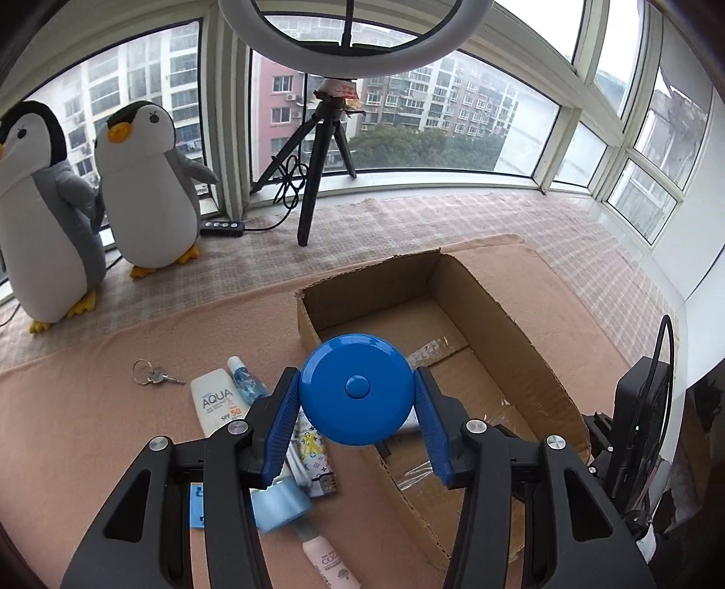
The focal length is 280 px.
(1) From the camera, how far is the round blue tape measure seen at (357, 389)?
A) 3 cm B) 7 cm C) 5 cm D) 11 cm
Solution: D
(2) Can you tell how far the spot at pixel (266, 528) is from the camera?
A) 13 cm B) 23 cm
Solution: A
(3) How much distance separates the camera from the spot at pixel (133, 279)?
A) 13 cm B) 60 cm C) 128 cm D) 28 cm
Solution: D
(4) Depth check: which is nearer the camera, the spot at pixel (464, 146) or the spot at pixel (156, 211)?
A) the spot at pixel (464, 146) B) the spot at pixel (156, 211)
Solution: B
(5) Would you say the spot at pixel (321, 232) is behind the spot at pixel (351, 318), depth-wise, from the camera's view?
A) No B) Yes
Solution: B
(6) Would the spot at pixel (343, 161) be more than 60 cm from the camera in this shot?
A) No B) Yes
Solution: A
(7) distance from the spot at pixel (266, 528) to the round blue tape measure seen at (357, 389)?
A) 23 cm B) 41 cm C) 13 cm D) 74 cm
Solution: C
